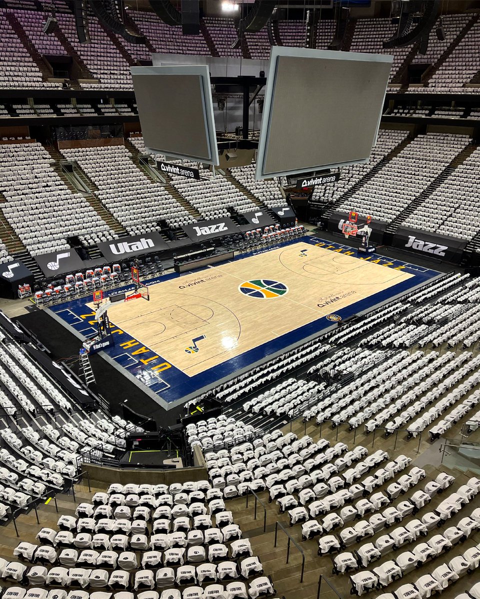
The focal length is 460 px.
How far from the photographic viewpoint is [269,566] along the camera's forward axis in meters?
8.51

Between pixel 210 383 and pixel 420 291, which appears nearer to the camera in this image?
pixel 210 383

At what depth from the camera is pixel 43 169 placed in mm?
32344

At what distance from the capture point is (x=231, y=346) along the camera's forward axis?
67.3 feet

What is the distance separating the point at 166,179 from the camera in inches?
1435

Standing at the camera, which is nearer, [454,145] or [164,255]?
[164,255]

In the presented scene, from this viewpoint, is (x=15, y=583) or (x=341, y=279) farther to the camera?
(x=341, y=279)

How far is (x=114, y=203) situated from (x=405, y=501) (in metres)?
27.9

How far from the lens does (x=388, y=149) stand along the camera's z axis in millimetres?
42250

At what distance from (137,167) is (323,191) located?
1586 centimetres

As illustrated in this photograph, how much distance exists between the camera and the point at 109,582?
25.7ft

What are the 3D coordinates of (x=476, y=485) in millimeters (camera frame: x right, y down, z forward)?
(5107, 4028, 9930)

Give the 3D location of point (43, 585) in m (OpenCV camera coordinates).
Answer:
(-3.36, 4.90, 7.87)

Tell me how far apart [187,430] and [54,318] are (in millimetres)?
12185

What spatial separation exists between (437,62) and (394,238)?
20.9m

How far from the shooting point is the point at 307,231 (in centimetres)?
3716

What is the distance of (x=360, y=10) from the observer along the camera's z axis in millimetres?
47219

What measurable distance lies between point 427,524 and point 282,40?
166ft

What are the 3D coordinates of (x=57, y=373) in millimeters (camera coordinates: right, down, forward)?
(-6817, 2759, 17219)

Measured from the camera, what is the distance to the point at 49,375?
1716 centimetres

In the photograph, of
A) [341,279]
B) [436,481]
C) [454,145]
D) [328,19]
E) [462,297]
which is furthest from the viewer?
[328,19]

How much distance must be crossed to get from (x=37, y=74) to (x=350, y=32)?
103 ft

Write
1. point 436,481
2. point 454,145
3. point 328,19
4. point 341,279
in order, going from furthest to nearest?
point 328,19 → point 454,145 → point 341,279 → point 436,481
